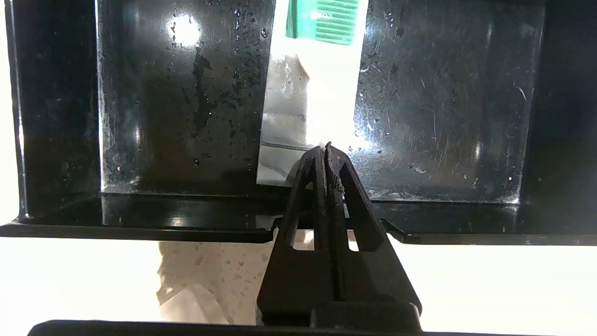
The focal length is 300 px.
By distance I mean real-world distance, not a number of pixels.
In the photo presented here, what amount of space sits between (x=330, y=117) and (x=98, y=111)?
0.335 ft

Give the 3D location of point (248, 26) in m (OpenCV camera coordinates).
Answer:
(-0.023, -0.063, 0.133)

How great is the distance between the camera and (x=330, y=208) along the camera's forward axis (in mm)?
98

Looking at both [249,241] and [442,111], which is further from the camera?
[442,111]

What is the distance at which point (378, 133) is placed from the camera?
5.58 inches

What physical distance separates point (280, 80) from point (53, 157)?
0.298ft

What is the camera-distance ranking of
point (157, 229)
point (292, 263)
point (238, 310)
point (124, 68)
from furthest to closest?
point (238, 310), point (124, 68), point (157, 229), point (292, 263)

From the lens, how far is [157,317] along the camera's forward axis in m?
0.149

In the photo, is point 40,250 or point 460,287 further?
point 460,287

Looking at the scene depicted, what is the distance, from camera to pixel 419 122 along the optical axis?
0.142 m

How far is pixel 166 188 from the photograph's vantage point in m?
0.138

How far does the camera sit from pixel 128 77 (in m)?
0.131

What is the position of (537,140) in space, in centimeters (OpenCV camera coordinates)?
(11.1, -1.4, 14.2)

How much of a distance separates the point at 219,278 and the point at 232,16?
0.122 m

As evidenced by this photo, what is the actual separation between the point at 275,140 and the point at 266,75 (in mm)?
29

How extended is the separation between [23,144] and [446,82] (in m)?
0.165

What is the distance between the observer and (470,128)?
0.144 metres

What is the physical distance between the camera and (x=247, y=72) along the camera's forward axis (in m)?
0.135

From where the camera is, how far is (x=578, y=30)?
13.4cm

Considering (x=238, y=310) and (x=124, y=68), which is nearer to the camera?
(x=124, y=68)

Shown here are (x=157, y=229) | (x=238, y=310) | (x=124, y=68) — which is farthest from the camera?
(x=238, y=310)

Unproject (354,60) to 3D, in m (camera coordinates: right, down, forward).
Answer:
(0.023, -0.049, 0.136)

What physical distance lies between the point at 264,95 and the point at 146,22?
2.31 inches
